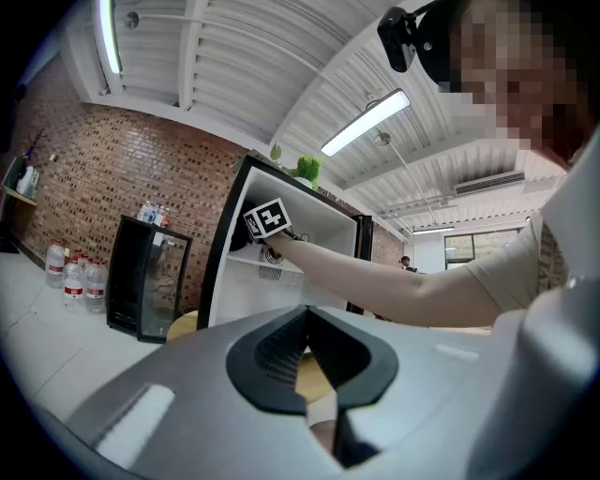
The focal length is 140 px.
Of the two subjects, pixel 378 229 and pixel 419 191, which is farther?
pixel 378 229

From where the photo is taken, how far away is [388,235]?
3.712 m

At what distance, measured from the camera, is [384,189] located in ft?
8.951

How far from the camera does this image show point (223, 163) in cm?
165.9

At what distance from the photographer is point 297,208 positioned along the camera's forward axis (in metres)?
0.445

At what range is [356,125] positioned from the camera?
1.209 metres

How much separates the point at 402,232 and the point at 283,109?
174.79 inches

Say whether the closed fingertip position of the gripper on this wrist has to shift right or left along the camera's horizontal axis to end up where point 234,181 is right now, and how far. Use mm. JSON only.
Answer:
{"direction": "left", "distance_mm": 147}

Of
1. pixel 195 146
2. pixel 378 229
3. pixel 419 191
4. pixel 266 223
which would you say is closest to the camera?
pixel 266 223

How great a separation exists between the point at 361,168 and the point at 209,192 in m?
2.518

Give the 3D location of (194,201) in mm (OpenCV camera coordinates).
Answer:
(-1315, -451, 1456)

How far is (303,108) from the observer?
1.473 metres

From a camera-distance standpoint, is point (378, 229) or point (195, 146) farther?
point (378, 229)

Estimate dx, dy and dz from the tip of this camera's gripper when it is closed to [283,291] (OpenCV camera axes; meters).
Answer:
(-0.082, 0.151, 0.415)

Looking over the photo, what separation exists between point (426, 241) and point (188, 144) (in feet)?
18.859

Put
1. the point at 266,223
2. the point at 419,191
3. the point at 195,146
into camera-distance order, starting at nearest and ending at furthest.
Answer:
1. the point at 266,223
2. the point at 195,146
3. the point at 419,191

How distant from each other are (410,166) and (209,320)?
269.8cm

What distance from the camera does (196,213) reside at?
1468 mm

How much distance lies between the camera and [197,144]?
1452mm

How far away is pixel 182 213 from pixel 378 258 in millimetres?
3927

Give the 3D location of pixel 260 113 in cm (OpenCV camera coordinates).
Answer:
(-60.2, -175.6, 158.3)

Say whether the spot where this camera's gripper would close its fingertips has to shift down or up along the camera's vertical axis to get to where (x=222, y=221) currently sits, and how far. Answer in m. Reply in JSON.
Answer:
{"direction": "up", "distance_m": 0.084}

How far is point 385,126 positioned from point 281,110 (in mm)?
1406

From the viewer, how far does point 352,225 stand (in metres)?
0.474

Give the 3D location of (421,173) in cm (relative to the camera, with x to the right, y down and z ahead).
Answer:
(212.5, -115.5, 198.5)

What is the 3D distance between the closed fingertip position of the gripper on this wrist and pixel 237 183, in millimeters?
269

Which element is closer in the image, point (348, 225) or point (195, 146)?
point (348, 225)
